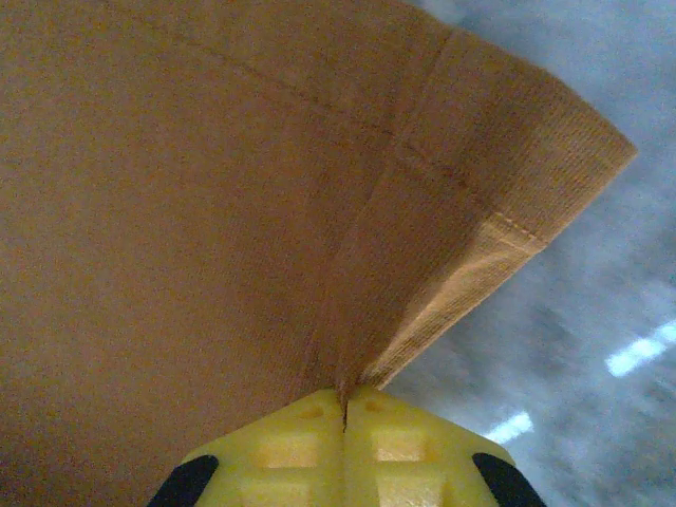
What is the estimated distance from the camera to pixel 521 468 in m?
0.093

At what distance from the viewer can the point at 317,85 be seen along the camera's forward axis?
0.080 meters

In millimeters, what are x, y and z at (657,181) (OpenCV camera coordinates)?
(53, -12, 68)

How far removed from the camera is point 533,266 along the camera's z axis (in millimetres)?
77

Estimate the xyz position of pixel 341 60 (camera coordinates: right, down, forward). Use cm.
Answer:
(0.0, -3.6, 7.7)

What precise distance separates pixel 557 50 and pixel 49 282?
131 millimetres

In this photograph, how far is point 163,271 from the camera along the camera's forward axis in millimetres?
102

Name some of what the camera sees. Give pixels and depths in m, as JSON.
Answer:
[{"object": "hem", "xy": [496, 238], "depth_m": 0.074}]

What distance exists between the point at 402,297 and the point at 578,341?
3.5 centimetres

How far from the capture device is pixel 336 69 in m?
0.078

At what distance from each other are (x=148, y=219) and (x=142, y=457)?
7.6 centimetres

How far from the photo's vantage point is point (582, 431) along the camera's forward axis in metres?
0.086

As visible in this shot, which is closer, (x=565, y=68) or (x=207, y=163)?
(x=565, y=68)

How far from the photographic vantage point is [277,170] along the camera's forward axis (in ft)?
0.283

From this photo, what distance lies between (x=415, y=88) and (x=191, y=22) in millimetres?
48

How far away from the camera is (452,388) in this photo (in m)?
0.090

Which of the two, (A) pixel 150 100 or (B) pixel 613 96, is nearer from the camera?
(B) pixel 613 96
